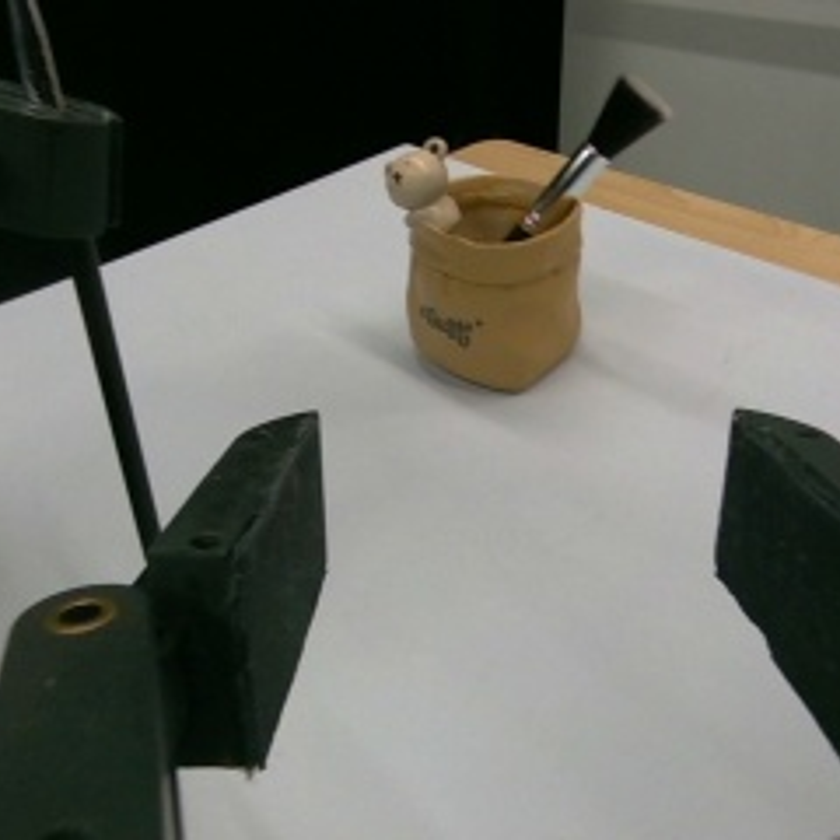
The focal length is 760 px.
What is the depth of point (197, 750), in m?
0.075
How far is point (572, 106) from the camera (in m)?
1.634
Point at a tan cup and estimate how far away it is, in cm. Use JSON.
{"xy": [491, 292], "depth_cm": 32.2}
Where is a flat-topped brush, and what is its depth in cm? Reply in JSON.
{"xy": [635, 113], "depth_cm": 30.2}
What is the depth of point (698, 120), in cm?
147.9
